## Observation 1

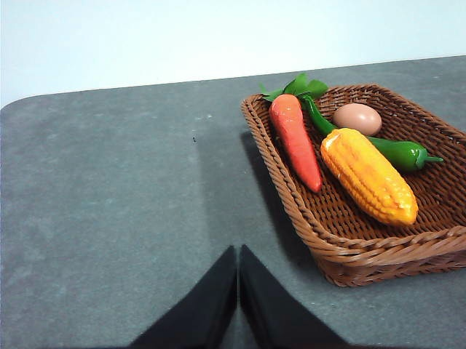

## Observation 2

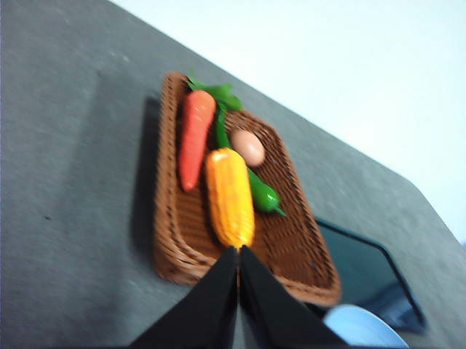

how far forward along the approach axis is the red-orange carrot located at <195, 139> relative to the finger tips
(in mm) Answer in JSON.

{"estimate_mm": 267}

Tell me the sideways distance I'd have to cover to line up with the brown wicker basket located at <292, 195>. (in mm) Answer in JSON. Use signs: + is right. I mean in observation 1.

{"right_mm": 39}

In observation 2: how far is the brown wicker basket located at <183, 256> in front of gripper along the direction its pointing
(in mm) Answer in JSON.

{"estimate_mm": 90}

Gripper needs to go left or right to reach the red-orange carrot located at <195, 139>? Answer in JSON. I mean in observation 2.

{"estimate": "left"}

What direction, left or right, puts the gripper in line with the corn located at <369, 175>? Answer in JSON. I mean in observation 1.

{"estimate": "right"}

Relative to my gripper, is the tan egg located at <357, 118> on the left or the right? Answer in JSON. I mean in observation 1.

{"estimate": "right"}

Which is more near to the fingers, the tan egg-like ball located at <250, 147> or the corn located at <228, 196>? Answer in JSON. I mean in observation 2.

{"estimate": "corn"}

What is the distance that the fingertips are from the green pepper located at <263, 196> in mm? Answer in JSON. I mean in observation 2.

{"estimate_mm": 277}

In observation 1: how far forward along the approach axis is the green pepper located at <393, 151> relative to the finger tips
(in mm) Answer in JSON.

{"estimate_mm": 226}

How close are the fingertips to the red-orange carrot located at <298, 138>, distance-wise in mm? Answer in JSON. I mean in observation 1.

{"estimate_mm": 257}

